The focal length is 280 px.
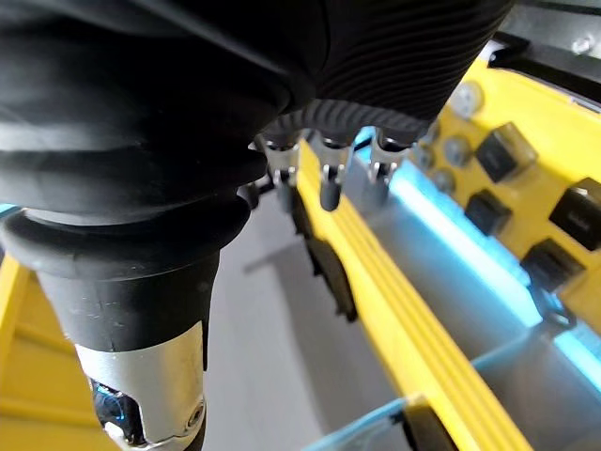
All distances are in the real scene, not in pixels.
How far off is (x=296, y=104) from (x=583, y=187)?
71.1 cm

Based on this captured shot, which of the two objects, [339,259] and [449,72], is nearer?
[449,72]

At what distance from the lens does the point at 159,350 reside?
0.071 metres

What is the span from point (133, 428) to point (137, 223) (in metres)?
0.060

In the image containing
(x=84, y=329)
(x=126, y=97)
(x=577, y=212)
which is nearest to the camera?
(x=126, y=97)

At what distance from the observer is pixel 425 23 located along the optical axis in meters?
0.062

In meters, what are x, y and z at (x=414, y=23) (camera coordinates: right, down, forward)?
(0.026, -0.046, 0.062)

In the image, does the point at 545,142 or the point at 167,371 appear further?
the point at 545,142

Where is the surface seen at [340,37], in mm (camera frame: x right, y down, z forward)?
(10, -42, 60)

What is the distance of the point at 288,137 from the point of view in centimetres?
11.5

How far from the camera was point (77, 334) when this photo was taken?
0.206ft

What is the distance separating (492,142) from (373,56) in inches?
29.29

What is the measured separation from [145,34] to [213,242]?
0.127 feet

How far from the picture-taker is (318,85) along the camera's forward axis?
0.239ft

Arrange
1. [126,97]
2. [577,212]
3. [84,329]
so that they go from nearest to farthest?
[126,97], [84,329], [577,212]

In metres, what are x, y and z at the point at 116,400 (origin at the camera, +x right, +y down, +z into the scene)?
(-0.045, 0.042, 0.073)

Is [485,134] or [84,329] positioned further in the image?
[485,134]

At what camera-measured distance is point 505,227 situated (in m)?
0.751

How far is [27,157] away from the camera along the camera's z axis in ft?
0.140

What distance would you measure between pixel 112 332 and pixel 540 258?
862mm

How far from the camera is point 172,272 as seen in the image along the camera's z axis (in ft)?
0.200

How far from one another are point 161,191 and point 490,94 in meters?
0.802

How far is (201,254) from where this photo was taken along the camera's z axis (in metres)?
0.063
